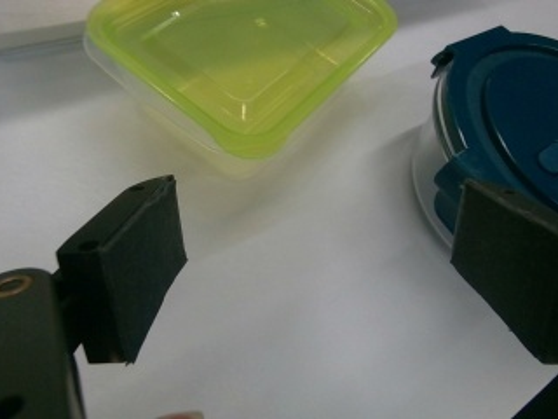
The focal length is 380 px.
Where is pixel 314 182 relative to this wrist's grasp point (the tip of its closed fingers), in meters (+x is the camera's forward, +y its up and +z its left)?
(0.112, 0.011, -0.012)

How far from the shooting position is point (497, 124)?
0.553ft

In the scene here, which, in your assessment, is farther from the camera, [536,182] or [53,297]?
[536,182]

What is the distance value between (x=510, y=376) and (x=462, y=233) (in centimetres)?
13.5

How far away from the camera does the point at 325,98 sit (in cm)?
18.6

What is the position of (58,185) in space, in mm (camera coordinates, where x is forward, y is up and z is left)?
(188, 11, 107)

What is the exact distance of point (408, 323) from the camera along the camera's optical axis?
0.191 meters

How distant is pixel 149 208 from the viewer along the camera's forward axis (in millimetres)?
90

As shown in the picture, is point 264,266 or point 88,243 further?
point 264,266

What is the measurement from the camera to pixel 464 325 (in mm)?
197

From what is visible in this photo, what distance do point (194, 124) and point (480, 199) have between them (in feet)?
0.381

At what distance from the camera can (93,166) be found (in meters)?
0.196

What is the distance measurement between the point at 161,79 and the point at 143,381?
129 millimetres

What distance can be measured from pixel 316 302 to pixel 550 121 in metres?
0.144

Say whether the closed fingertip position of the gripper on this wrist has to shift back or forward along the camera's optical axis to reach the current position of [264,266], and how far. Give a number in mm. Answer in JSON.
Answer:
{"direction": "forward", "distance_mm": 82}

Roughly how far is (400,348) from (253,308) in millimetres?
75

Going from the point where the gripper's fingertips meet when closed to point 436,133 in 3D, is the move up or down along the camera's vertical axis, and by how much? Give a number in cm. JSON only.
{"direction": "up", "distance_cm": 3.2}

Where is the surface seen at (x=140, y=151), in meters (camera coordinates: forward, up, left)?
(0.206, 0.031, 0.074)

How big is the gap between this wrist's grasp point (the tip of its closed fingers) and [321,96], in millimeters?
93

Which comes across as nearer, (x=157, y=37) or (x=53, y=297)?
(x=53, y=297)

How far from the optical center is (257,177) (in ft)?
0.699

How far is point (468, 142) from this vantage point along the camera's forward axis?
16.3 centimetres

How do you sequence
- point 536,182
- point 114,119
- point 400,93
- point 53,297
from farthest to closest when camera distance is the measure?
point 400,93
point 114,119
point 536,182
point 53,297

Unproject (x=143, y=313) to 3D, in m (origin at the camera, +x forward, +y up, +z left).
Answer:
(0.087, -0.024, 0.031)

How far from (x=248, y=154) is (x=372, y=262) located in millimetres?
92

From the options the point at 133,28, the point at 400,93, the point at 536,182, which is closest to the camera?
the point at 536,182

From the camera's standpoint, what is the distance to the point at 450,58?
0.193 metres
